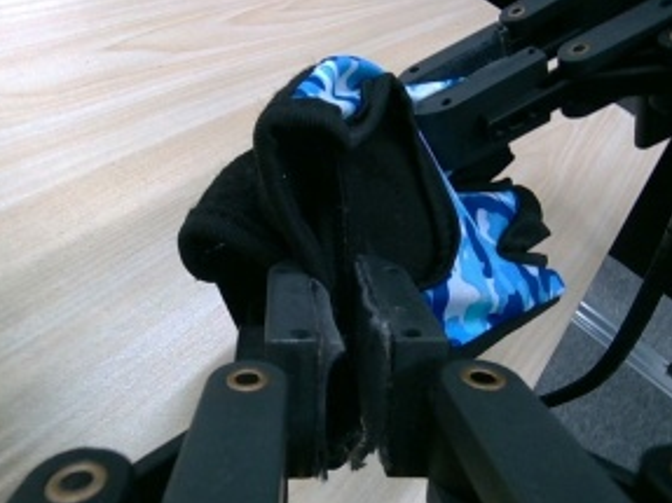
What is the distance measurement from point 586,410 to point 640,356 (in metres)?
0.277

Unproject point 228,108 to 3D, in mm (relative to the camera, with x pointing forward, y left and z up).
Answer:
(259, 56, 73)

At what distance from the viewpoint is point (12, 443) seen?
0.439ft

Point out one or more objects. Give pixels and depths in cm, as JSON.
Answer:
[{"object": "cloth", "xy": [347, 181], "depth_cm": 10.4}]

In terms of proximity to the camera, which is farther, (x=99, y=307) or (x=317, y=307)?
(x=99, y=307)

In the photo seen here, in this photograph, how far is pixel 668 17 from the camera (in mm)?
138

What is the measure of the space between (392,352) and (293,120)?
0.048 m

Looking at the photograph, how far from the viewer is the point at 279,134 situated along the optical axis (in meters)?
0.097

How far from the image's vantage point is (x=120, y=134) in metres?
0.222

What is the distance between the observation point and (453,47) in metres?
0.170

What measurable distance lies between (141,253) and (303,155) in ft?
0.367

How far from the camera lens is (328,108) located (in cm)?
9.9

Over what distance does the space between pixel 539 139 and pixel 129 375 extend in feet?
0.961

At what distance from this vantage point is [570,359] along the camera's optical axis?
1.240 m

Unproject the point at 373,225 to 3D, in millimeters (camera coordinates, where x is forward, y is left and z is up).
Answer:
(112, -8, 6)

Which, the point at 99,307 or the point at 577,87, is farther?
the point at 99,307

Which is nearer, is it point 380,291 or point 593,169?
point 380,291

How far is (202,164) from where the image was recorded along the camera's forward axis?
0.747 feet
